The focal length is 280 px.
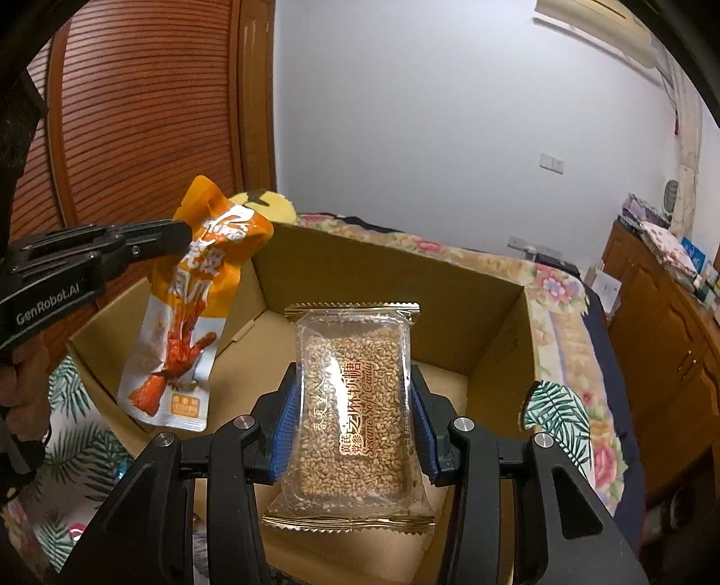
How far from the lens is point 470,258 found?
101.7cm

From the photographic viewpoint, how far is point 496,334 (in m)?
0.24

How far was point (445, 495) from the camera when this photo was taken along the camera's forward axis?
0.18m

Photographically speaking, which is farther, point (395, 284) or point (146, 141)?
point (146, 141)

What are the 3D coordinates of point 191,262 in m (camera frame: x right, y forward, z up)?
(-0.096, 0.144, 0.021)

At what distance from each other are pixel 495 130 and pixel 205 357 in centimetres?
182.9

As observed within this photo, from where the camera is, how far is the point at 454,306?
24.3 cm

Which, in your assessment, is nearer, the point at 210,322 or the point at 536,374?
the point at 536,374

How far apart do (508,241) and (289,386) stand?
6.485ft

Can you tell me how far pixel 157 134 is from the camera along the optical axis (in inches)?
22.60

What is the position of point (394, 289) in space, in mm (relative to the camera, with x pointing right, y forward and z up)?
(40, 260, 9)

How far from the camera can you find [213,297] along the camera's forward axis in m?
0.16

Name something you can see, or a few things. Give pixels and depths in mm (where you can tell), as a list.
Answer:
- pouch [189,315]: 154 mm
- clear sesame candy pack [353,401]

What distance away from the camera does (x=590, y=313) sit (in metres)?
0.78

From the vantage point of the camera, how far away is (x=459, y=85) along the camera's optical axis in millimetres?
1211

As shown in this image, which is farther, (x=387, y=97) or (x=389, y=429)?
(x=387, y=97)

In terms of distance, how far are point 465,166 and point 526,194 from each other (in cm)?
44.2

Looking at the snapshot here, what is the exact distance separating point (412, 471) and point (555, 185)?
76.28 inches
